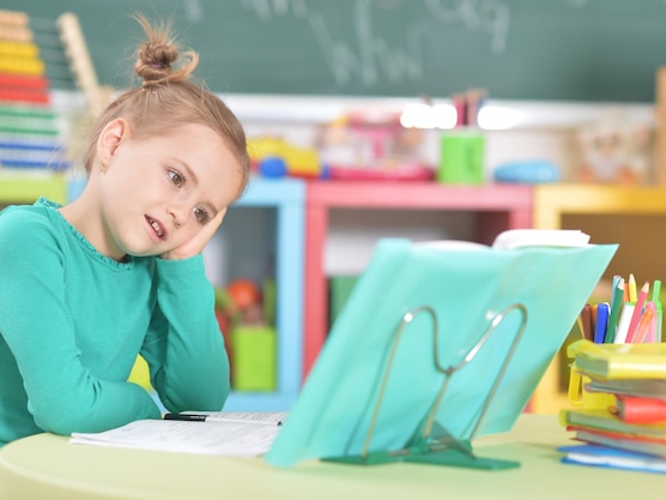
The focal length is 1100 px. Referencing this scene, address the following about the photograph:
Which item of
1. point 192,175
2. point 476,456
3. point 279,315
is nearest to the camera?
point 476,456

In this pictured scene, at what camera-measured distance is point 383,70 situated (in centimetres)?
323

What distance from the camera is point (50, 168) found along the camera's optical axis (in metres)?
2.86

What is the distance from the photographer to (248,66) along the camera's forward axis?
3.18 m

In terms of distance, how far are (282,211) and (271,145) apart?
0.65 feet

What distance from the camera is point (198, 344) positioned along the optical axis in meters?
1.34

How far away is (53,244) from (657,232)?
2.61m

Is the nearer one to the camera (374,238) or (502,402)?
(502,402)

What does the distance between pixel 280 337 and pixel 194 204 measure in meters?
1.65

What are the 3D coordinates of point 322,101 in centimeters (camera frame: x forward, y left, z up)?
(319, 3, 43)

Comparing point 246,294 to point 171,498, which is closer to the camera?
point 171,498

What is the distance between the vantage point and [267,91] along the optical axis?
3.18 metres

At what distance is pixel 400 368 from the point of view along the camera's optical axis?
0.88 meters

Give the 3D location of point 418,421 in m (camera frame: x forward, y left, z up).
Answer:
(0.95, -0.07, -0.15)

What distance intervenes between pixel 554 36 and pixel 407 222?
699 mm

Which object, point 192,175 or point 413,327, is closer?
point 413,327

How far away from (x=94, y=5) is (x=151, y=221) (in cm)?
205

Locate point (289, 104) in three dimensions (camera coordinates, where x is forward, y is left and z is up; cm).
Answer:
(318, 13, 42)

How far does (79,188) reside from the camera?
2.78 m

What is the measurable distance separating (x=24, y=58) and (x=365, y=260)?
1158 mm

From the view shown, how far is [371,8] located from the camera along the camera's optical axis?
127 inches

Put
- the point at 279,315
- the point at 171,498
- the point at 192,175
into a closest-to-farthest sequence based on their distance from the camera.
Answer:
1. the point at 171,498
2. the point at 192,175
3. the point at 279,315

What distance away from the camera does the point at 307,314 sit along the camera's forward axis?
9.49 ft
